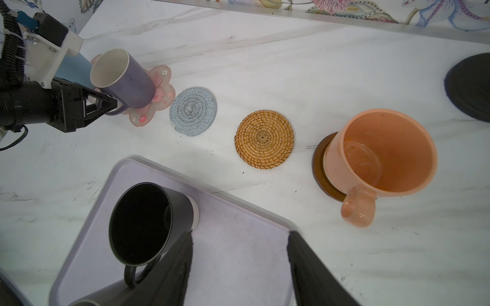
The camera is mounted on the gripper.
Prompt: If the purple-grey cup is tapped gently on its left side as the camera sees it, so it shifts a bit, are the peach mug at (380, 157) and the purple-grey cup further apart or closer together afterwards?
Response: Closer together.

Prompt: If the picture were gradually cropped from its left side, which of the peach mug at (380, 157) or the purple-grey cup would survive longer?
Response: The peach mug.

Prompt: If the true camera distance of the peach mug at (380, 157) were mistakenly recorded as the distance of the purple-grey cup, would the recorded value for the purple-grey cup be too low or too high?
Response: Too low.

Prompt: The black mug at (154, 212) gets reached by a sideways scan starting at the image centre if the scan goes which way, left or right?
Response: Left.

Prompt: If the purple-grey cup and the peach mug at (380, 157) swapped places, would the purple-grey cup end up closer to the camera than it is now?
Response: Yes.

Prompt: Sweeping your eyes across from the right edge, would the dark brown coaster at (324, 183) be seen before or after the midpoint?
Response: Before.

